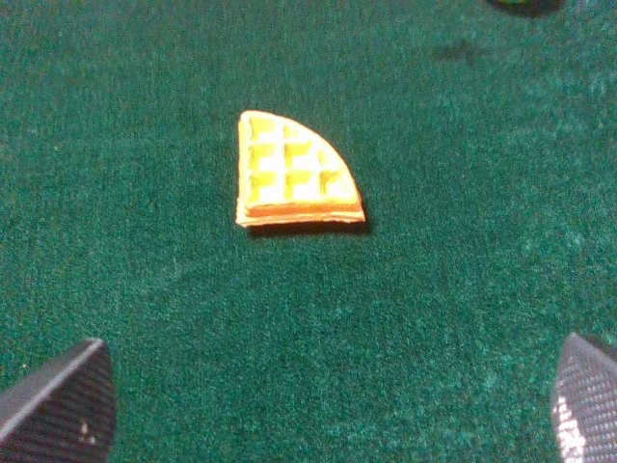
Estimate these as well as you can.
Q: What's the camera's distance to the surface at (599, 200)?
A: 0.423 m
Q: depth of the surface at (281, 43)
A: 0.482 m
Q: Let me know the depth of the surface at (322, 126).
A: 0.448 m
Q: Distance of the surface at (352, 414) from the lens?
A: 0.361 m
Q: Give me the depth of the surface at (475, 346).
A: 0.379 m
Q: Is the surface at (286, 422) less than 0.2 m out from the lens? Return a boolean.
A: false
Q: The surface at (182, 208) is how far from the camera?
A: 0.417 m
